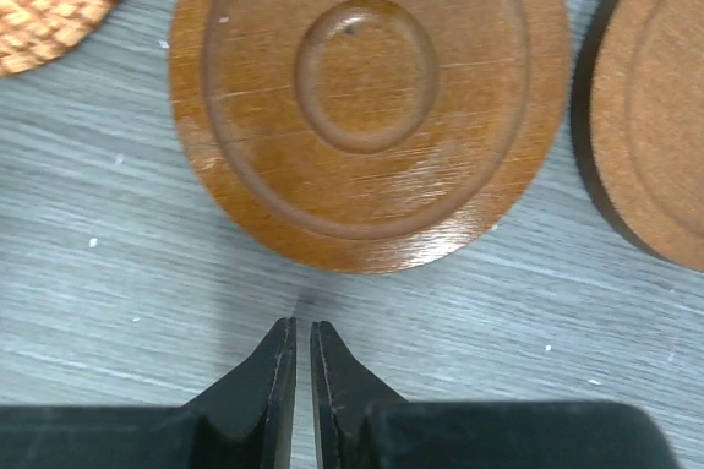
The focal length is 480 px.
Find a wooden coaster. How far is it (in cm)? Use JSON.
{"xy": [366, 118], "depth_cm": 13.4}
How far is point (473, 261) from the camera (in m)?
0.153
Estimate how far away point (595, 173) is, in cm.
13.8
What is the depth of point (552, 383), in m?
0.163
